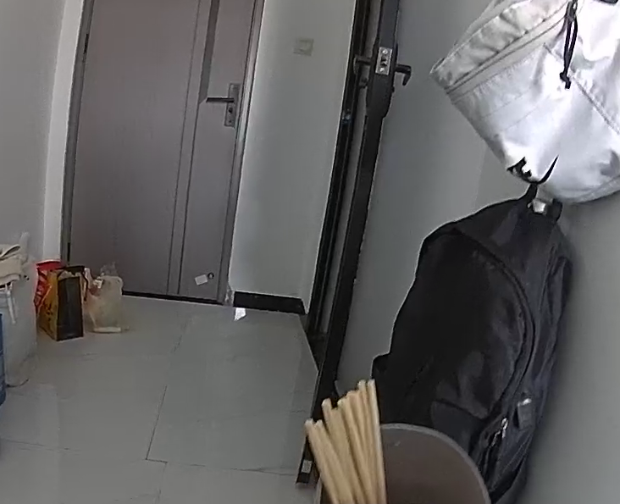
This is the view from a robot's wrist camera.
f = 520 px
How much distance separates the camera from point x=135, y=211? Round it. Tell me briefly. In camera coordinates, point x=135, y=211 has a depth of 2.5 m.
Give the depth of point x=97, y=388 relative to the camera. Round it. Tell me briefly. The distance from the camera to point x=97, y=388 is 1.5 m.
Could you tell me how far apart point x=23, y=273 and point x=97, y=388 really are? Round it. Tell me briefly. The Euclidean distance from point x=23, y=273 to point x=97, y=388 measures 0.4 m.
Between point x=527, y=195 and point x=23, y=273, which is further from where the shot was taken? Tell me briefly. Of point x=23, y=273 and point x=527, y=195, the more remote from the camera is point x=23, y=273.
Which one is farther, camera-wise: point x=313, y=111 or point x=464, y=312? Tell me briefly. Of point x=313, y=111 and point x=464, y=312, the one farther from the camera is point x=313, y=111.
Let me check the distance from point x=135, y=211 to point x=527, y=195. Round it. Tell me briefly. Straight-line distance, point x=135, y=211 to point x=527, y=195: 2.1 m.
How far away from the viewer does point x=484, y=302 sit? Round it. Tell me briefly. Seen from the camera, point x=484, y=302 lies at a depth of 0.5 m.
